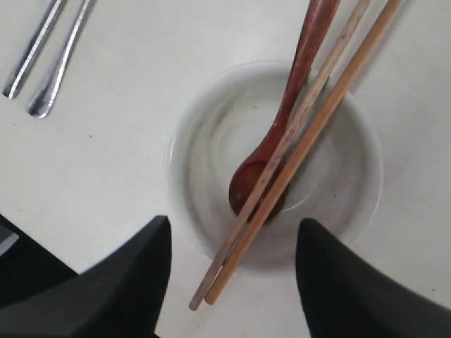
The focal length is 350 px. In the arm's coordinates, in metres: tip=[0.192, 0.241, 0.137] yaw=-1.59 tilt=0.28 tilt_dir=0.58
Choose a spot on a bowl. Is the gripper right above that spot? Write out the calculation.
Bowl: pixel (335, 186)
Spot straight below the gripper: (248, 194)
Error right in the picture ~ 0.057 m
Error up in the picture ~ -0.001 m
Picture right, in the arm's axes = (cos(yaw), sin(yaw)) = (cos(-1.59), sin(-1.59)) = (-0.019, -1.000)
Picture up, in the arm's axes = (-sin(yaw), cos(yaw)) = (1.000, -0.019)
Move = error right * picture right + error up * picture up = 0.057 * (-0.019, -1.000) + (-0.001) * (1.000, -0.019) = (-0.002, -0.057) m
Goal = tip + move = (0.192, 0.241) + (-0.002, -0.057) = (0.190, 0.184) m
Distance to move = sqrt((-0.002)**2 + (-0.057)**2) = 0.057 m
Lined up (within 0.02 m)? 0.057 >= 0.02, so no
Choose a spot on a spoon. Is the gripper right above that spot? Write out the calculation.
Spoon: pixel (321, 10)
Spot straight below the gripper: (248, 194)
Error right in the picture ~ 0.035 m
Error up in the picture ~ 0.099 m
Picture right, in the arm's axes = (cos(yaw), sin(yaw)) = (cos(-1.59), sin(-1.59)) = (-0.019, -1.000)
Picture up, in the arm's axes = (-sin(yaw), cos(yaw)) = (1.000, -0.019)
Move = error right * picture right + error up * picture up = 0.035 * (-0.019, -1.000) + 0.099 * (1.000, -0.019) = (0.098, -0.037) m
Goal = tip + move = (0.192, 0.241) + (0.098, -0.037) = (0.290, 0.204) m
Distance to move = sqrt(0.098**2 + (-0.037)**2) = 0.105 m
Lined up (within 0.02 m)? 0.105 >= 0.02, so no
